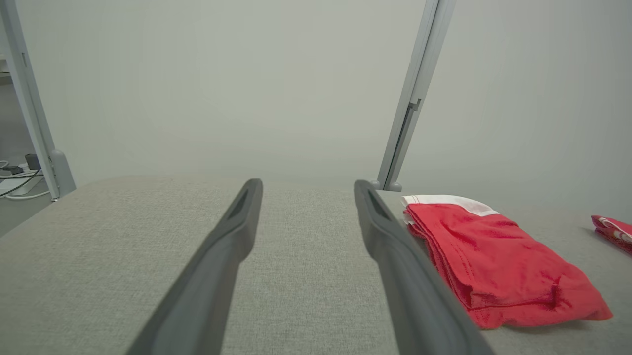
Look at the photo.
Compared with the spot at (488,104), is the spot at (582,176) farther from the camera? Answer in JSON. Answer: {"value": true}
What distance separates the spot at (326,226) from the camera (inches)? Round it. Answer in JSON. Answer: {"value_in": 13}
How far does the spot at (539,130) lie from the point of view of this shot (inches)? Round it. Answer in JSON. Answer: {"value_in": 27}
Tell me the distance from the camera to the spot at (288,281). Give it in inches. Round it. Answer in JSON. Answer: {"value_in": 10}
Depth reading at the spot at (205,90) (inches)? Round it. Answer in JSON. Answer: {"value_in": 24}
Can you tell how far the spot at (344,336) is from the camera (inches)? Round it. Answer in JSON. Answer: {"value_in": 8}
